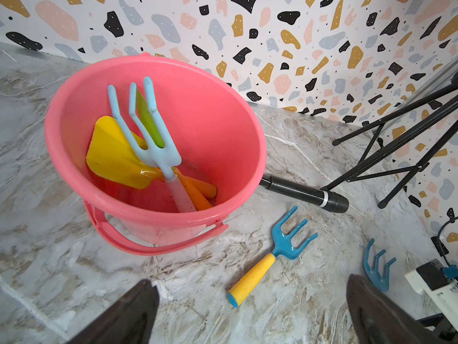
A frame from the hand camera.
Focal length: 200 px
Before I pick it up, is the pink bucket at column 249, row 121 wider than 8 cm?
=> Yep
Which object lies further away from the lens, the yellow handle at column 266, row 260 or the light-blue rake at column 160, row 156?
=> the yellow handle
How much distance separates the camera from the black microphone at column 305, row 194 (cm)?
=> That's 44.0 cm.
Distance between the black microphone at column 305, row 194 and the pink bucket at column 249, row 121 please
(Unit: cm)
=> It comes to 24.1 cm.
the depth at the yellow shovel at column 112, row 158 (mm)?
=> About 232 mm.
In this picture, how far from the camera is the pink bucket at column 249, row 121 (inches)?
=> It's about 10.4 in away.
